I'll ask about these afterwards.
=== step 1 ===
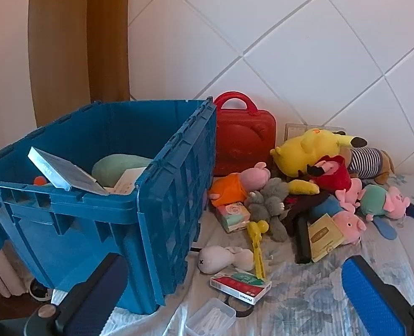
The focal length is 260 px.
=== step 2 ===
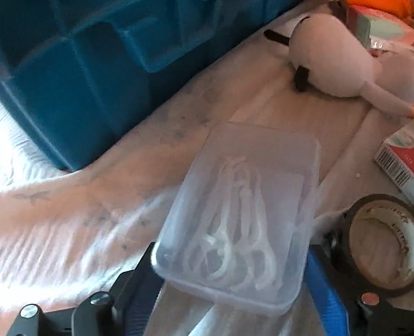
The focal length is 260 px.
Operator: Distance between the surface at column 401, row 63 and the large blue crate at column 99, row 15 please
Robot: Around 20.3 cm, point to point.
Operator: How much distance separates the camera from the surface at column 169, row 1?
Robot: I'd say 7.5 cm.
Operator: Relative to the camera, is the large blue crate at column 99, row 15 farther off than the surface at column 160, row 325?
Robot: no
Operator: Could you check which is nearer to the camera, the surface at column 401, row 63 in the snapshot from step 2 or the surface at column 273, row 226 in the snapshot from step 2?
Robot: The nearer one is the surface at column 273, row 226 in the snapshot from step 2.
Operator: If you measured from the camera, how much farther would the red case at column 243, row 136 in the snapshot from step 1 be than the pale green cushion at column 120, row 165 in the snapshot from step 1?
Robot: 24.7 cm behind.
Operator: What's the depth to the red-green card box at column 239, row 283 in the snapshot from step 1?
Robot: Its depth is about 46.8 cm.
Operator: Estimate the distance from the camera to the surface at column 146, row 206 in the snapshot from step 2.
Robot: About 12.9 cm from the camera.
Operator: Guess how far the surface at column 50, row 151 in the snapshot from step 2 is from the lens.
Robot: Approximately 13.5 cm.
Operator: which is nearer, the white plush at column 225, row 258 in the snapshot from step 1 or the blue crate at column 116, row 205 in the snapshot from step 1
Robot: It's the blue crate.
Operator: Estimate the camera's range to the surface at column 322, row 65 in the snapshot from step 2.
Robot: Somewhere near 15.5 cm.
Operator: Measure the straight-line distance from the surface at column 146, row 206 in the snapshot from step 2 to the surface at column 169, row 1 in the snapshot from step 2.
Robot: That's roughly 9.6 cm.
